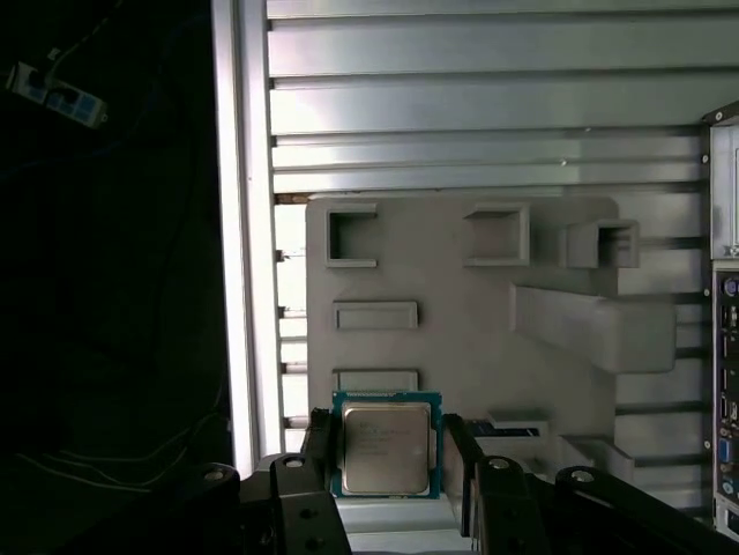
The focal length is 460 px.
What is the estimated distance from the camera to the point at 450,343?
319 mm

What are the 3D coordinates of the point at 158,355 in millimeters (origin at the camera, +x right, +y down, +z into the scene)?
(-532, 176, 1162)

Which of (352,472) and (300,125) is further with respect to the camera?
(300,125)

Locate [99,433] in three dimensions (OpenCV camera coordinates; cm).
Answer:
(-69.4, 38.1, 117.7)

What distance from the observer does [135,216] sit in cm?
113.8

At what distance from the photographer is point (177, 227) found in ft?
3.748

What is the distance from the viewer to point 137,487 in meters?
1.189

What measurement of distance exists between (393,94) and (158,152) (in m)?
0.994

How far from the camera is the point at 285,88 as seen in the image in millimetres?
319

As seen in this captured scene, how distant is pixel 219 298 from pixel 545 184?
97.7cm

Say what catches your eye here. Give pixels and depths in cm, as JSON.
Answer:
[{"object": "grey fixture tray", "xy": [462, 335], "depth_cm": 31.9}, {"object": "ribbed metal table", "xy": [462, 117], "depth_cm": 31.8}, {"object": "cpu", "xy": [388, 446], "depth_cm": 15.5}]

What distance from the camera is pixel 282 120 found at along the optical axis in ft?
1.041

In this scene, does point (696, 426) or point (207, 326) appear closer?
point (696, 426)

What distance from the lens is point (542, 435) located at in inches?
11.74

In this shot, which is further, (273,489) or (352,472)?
(352,472)

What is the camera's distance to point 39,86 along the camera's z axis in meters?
1.114

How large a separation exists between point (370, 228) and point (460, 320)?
0.089 metres

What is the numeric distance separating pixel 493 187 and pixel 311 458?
10.07 inches
